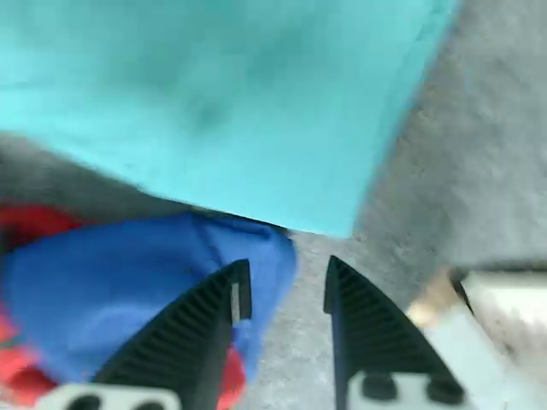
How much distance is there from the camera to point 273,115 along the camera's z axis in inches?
7.10

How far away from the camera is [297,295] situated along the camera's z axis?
22.1 cm

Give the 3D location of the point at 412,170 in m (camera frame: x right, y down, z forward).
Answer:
(0.070, -0.018, 0.192)

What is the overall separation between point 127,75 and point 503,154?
18.1 centimetres

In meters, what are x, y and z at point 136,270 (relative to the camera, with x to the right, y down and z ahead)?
(-0.057, 0.027, 0.162)

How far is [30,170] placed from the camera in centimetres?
19.2

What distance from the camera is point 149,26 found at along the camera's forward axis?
0.539 ft

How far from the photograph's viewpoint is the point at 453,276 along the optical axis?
21.6 centimetres

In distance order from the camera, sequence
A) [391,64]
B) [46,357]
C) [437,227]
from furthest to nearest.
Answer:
1. [437,227]
2. [391,64]
3. [46,357]

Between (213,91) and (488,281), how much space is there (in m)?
0.18

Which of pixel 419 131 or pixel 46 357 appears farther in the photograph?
pixel 419 131

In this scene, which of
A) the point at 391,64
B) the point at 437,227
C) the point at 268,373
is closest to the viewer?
the point at 391,64

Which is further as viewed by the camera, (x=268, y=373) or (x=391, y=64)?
(x=268, y=373)

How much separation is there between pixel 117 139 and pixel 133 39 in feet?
0.15

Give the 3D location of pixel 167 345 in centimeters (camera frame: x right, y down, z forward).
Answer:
(-2.4, 3.3, 9.1)

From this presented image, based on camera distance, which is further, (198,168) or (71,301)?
(198,168)

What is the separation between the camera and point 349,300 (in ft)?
0.35

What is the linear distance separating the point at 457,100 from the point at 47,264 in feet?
0.62

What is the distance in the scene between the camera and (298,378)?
0.25 meters

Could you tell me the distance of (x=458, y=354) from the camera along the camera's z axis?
0.21 metres

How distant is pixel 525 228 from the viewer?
0.20m

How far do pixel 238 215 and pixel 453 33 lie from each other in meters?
0.13

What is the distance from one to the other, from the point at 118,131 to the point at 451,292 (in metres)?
0.20
